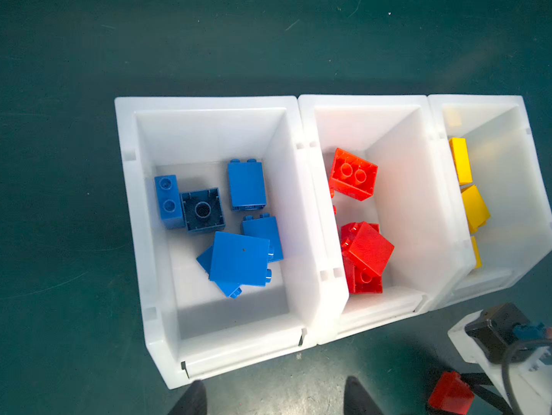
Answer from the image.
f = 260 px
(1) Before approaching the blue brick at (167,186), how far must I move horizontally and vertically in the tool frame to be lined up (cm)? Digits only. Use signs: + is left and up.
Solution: [7.8, 2.8]
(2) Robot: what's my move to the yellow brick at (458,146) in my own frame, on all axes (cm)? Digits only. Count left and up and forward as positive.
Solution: [-20.8, 3.8, 23.0]
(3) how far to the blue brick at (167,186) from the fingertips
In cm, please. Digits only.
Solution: 15.2
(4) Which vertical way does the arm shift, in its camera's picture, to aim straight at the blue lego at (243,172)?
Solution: up
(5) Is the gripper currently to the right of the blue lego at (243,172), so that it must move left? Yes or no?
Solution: yes
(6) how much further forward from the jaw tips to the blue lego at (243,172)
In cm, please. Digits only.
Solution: 17.1
